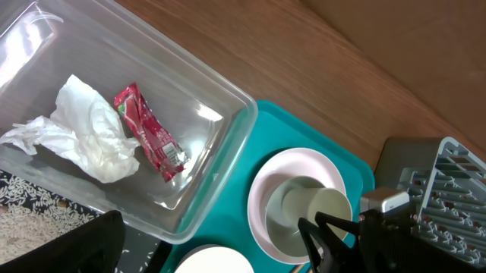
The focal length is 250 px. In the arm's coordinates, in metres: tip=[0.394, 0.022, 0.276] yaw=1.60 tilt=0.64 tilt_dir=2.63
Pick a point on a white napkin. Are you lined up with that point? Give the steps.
White napkin: pixel (83, 136)
Where the gripper would land if lowered vertically: (176, 177)
Error right in the image ~ -0.107 m
Error up in the image ~ 0.049 m
Image right, in the arm's axes = (cos(yaw), sin(yaw)) = (cos(1.60), sin(1.60)) = (-0.029, 1.000)
Image up, in the arm's axes = (-sin(yaw), cos(yaw)) = (-1.000, -0.029)
Move = error right * image right + error up * image up = -0.107 * (-0.029, 1.000) + 0.049 * (-1.000, -0.029) = (-0.046, -0.108) m
New position = tip + move = (0.394, 0.022) + (-0.046, -0.108) = (0.348, -0.086) m
Length of the move = sqrt((-0.046)**2 + (-0.108)**2) = 0.117 m
Lined up (within 0.02 m)? 0.117 >= 0.02, so no
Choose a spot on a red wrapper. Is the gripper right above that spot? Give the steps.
Red wrapper: pixel (148, 130)
Where the gripper would land if lowered vertically: (176, 177)
Error right in the image ~ -0.036 m
Error up in the image ~ 0.062 m
Image right, in the arm's axes = (cos(yaw), sin(yaw)) = (cos(1.60), sin(1.60)) = (-0.029, 1.000)
Image up, in the arm's axes = (-sin(yaw), cos(yaw)) = (-1.000, -0.029)
Move = error right * image right + error up * image up = -0.036 * (-0.029, 1.000) + 0.062 * (-1.000, -0.029) = (-0.061, -0.038) m
New position = tip + move = (0.394, 0.022) + (-0.061, -0.038) = (0.333, -0.016) m
Length of the move = sqrt((-0.061)**2 + (-0.038)**2) = 0.072 m
Lined up (within 0.02 m)? 0.072 >= 0.02, so no
